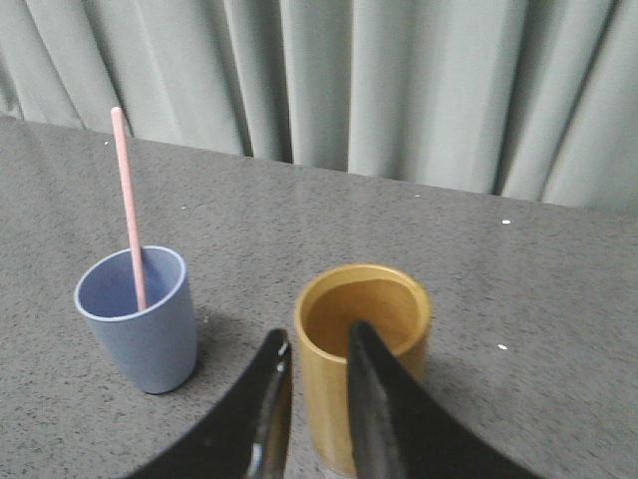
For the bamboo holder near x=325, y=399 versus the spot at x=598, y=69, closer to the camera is the bamboo holder near x=325, y=399.
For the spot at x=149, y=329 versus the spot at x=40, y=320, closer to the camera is the spot at x=149, y=329.
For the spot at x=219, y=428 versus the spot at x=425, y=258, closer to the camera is the spot at x=219, y=428.
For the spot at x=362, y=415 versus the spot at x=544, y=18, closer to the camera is the spot at x=362, y=415.
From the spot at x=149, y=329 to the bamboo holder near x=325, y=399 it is 13.2 cm.
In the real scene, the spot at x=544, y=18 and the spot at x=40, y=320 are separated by 57.4 cm, point to point.
